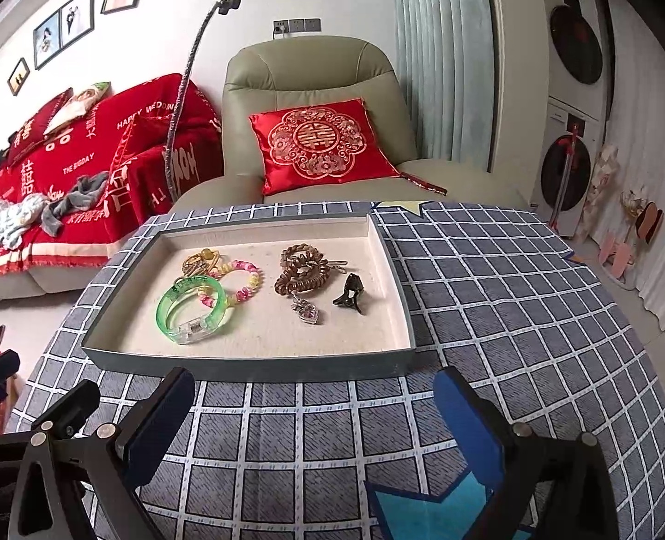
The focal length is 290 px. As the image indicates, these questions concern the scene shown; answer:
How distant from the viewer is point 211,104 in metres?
1.318

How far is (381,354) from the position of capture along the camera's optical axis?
17.9 centimetres

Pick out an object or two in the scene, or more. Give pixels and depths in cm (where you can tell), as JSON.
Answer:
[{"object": "brown coil tie", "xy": [301, 269]}, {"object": "pink-and-yellow bead bracelet", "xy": [240, 280]}, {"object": "heart pendant", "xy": [305, 313], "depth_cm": 25.1}]

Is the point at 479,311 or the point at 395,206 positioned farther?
the point at 395,206

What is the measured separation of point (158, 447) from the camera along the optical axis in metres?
0.064

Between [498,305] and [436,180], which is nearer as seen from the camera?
[498,305]

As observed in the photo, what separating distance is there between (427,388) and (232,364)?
0.473 feet

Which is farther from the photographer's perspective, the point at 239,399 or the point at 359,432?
the point at 239,399

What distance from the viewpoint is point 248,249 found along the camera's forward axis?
34.5cm

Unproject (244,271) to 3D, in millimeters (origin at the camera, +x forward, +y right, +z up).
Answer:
(307, -97, -1)

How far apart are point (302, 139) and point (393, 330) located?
0.758 meters

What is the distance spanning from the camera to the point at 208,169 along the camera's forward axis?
117.5 cm

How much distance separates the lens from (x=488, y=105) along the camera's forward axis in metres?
0.767

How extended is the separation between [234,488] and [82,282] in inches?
50.91

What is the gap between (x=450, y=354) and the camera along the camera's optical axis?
0.711 ft

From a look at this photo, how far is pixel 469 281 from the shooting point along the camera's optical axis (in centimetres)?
29.2

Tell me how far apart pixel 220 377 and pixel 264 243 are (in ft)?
0.655

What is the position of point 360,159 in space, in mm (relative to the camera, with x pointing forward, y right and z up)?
(824, 89, 339)
